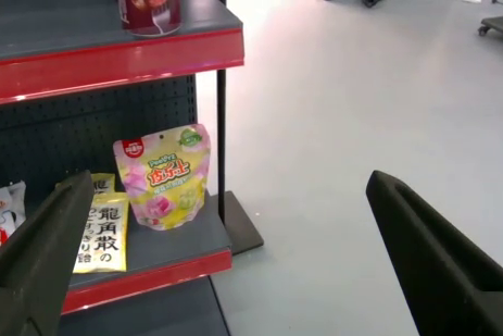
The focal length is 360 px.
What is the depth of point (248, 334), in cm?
110.7
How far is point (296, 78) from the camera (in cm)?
208.9
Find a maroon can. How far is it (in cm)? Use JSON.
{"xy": [150, 16], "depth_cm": 36.2}
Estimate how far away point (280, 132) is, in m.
1.782
